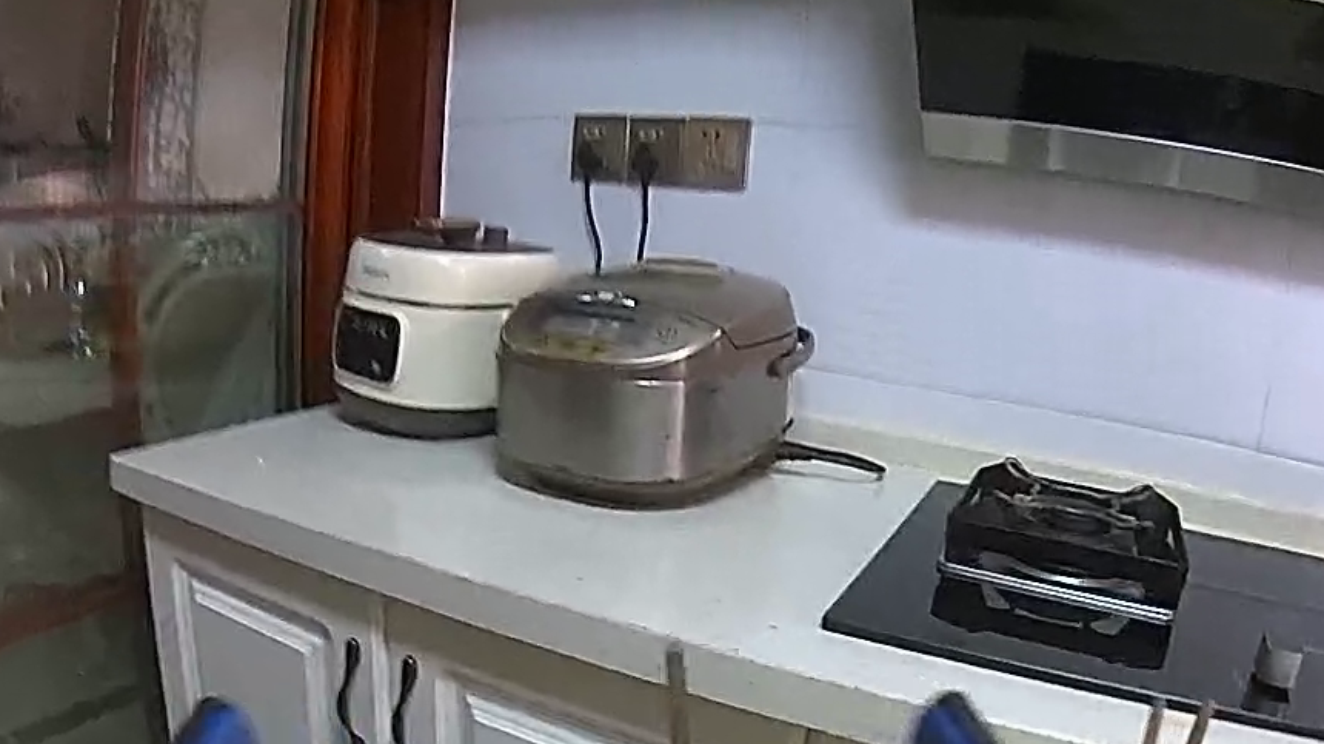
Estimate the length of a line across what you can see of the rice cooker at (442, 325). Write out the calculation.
Actual size ~ 26.9 cm
Opposite edges: (420, 434), (465, 220)
Apparent size = sqrt((465 - 420)**2 + (434 - 220)**2) = 219 px
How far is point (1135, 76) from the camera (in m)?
0.773
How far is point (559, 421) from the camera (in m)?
0.901
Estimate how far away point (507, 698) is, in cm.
76.3
